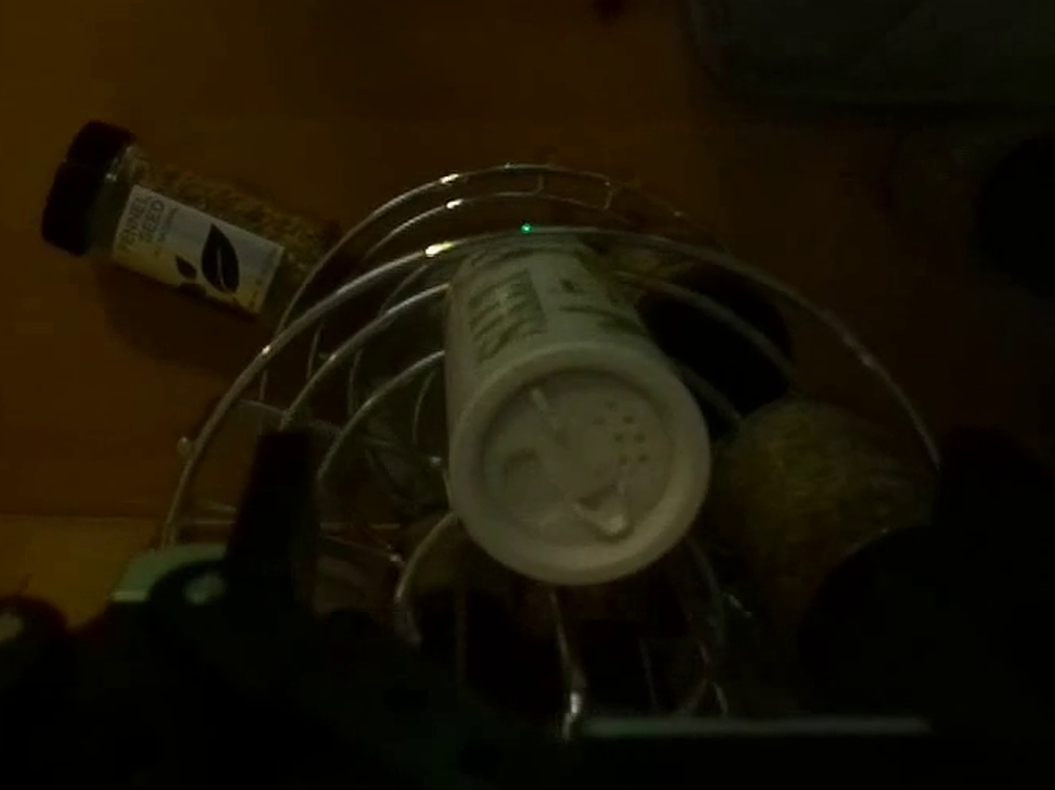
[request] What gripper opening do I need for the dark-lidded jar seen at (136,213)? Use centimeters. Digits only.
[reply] 3.8
